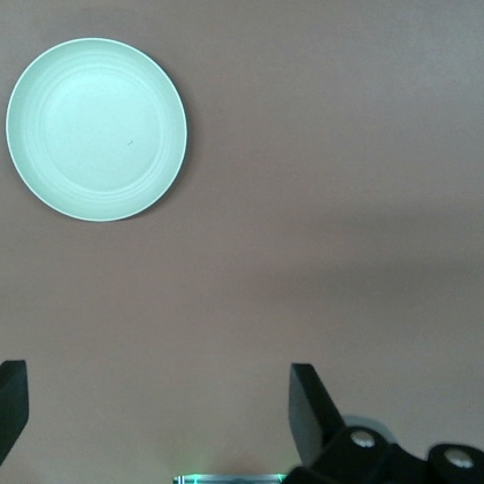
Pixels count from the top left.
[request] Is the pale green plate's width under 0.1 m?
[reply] no
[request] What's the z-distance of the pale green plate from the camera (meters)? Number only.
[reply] 0.571
